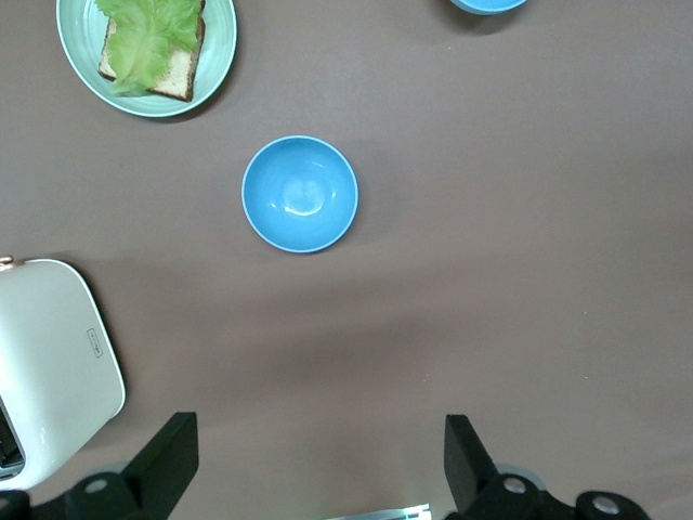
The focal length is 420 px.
3D dist the spot at (633, 499) to the spot at (280, 212): 69 centimetres.
measured depth of the spot at (373, 92): 52 centimetres.
depth to the spot at (36, 43): 49 centimetres.
spatial distance the spot at (373, 92) to the spot at (105, 239): 39 centimetres.
front-most of the spot at (466, 125), the spot at (633, 499): The spot at (466, 125).
the spot at (105, 239) z-depth: 54 centimetres.
camera range to the spot at (41, 85): 50 centimetres.
